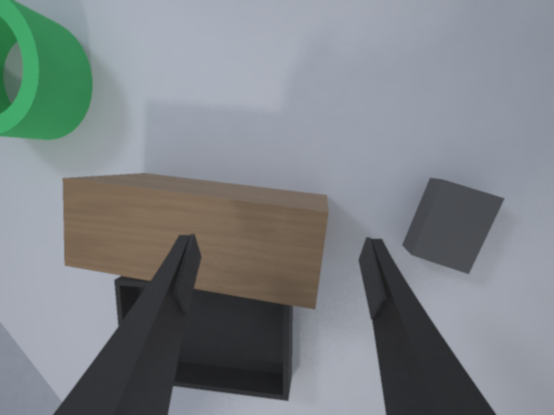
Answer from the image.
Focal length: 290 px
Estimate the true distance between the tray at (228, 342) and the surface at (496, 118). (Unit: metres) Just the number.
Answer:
0.276
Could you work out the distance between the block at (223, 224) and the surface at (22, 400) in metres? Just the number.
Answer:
2.035
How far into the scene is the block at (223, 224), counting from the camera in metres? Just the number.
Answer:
0.162
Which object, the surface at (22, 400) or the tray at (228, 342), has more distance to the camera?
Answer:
surface at (22, 400)
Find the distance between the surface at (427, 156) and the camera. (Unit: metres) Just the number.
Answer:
0.215
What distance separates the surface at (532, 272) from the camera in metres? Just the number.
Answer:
0.216
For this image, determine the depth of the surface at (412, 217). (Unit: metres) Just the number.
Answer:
0.223
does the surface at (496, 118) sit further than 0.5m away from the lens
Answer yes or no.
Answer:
no
